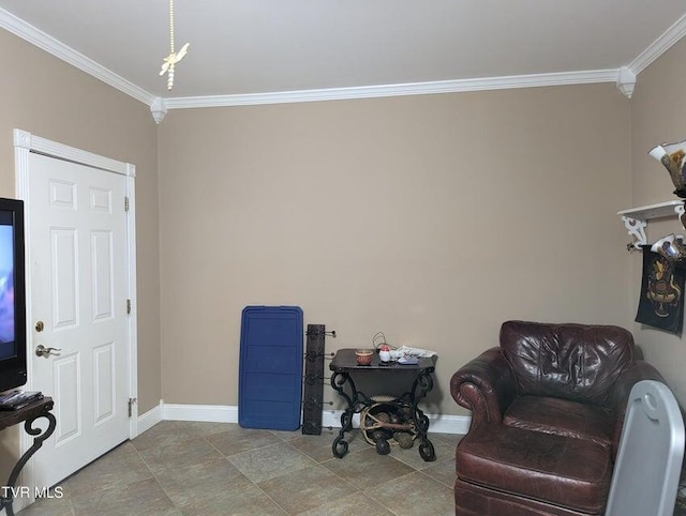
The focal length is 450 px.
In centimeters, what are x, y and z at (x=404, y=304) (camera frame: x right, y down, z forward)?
(50, 38, 361)

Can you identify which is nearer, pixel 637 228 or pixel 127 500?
pixel 127 500

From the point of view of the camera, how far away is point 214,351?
3832mm

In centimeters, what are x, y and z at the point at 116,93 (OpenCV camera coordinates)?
(-170, -123, 334)

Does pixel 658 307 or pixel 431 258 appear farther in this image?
pixel 431 258

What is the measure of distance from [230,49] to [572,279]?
9.65 ft

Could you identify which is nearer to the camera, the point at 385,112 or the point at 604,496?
the point at 604,496

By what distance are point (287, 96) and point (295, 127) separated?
0.25 m

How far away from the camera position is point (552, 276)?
3.43 metres

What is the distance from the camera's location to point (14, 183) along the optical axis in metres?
2.49

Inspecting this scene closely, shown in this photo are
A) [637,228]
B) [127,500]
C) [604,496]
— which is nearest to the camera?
[604,496]

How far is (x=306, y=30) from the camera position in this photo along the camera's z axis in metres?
2.64

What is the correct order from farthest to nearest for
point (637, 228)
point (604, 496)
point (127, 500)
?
1. point (637, 228)
2. point (127, 500)
3. point (604, 496)

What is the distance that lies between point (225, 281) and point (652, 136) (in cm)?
334

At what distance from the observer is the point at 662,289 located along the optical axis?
2771 millimetres

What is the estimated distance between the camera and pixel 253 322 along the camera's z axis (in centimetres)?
374

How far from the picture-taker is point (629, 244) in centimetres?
321

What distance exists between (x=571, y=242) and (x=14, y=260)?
3.57 metres

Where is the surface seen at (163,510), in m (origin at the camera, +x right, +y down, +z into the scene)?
(-1.02, 1.43, 2.54)

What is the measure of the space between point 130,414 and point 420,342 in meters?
2.35

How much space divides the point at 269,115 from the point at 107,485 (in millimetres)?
2918

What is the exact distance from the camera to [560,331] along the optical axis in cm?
305

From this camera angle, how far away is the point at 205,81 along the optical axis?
3412 millimetres
